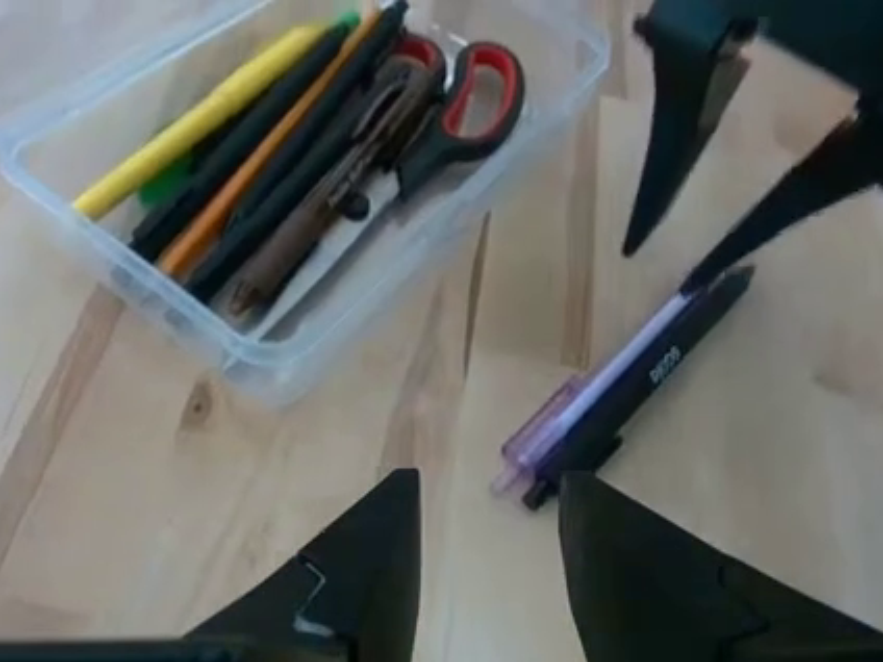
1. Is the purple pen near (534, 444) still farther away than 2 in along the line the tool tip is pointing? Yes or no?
yes
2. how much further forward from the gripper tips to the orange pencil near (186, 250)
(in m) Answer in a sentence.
Along the gripper's pointing direction, the orange pencil near (186, 250) lies ahead of the fingertips by 0.144 m.
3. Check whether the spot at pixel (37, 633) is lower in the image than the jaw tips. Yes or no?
Yes.
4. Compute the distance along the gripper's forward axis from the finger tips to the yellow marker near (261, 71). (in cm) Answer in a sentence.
Depth-wise, along the approach, the yellow marker near (261, 71) lies in front of the fingers by 19.6 cm.
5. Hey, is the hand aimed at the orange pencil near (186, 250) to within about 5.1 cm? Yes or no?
no
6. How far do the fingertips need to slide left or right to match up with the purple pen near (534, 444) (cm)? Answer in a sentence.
In the left-right direction, the purple pen near (534, 444) is displaced from the claw by 2.4 cm to the right.
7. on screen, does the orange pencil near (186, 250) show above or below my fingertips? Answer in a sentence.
The orange pencil near (186, 250) appears above the fingertips in the photo.
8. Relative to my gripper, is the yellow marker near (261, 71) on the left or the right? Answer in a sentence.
To line up with the yellow marker near (261, 71), the gripper must shift left.
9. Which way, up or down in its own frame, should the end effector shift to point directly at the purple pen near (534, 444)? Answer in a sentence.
For pointing at the purple pen near (534, 444), the required vertical shift in gripper coordinates is down.
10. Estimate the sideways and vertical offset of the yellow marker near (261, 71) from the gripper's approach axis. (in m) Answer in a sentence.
The in-plane displacement from the gripper axis to the yellow marker near (261, 71) amounts to 0.078 m to the left and 0.080 m up.
